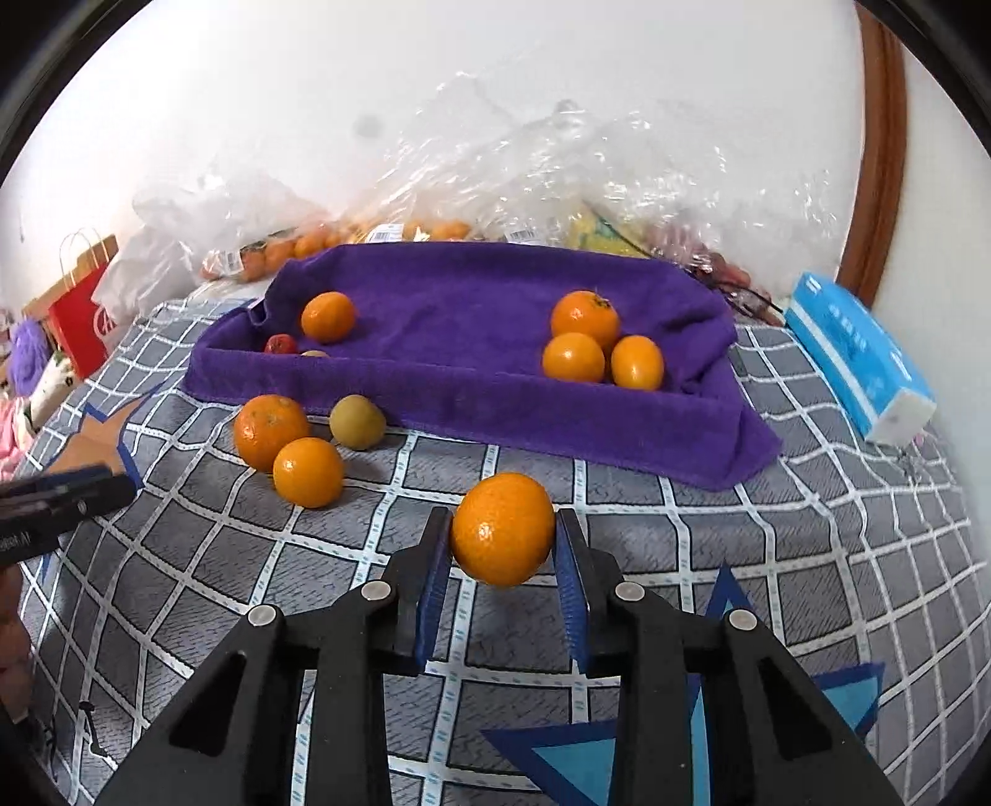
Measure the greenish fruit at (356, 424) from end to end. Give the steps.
Actual size ~ 2.6 cm
Edge pixels: (345, 447), (369, 400)
Size in the image = sqrt((369 - 345)**2 + (447 - 400)**2) = 53 px
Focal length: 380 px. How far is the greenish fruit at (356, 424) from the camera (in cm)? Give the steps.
Depth = focal length * actual size / size in the image = 380 * 2.6 / 53 = 18.6 cm
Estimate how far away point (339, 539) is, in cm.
14.6
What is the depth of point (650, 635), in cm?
6.3
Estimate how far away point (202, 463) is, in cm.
16.9
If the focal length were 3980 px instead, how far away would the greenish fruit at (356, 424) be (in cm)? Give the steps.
Depth = focal length * actual size / size in the image = 3980 * 2.6 / 53 = 195.2 cm
